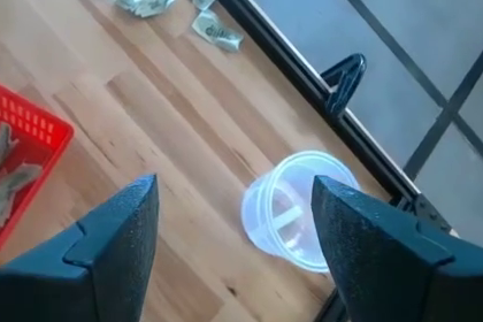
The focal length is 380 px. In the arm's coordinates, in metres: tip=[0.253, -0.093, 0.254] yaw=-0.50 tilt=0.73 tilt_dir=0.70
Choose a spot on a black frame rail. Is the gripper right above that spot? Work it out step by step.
Black frame rail: at (305, 78)
Spot straight below the gripper: (129, 228)
Error right in the image ≈ 0.203 m
Error up in the image ≈ 0.181 m
Image right, in the arm's axes = (cos(yaw), sin(yaw)) = (cos(-0.50), sin(-0.50)) = (0.878, -0.479)
Image up, in the arm's axes = (-sin(yaw), cos(yaw)) = (0.479, 0.878)
Move = error right × image right + error up × image up = 0.203 × (0.878, -0.479) + 0.181 × (0.479, 0.878) = (0.265, 0.062) m
New position = tip + move = (0.253, -0.093) + (0.265, 0.062) = (0.518, -0.031) m
Distance to move = √(0.265² + 0.062²) = 0.272 m
Lined up (within 0.02 m)? 0.272 ≥ 0.02, so no
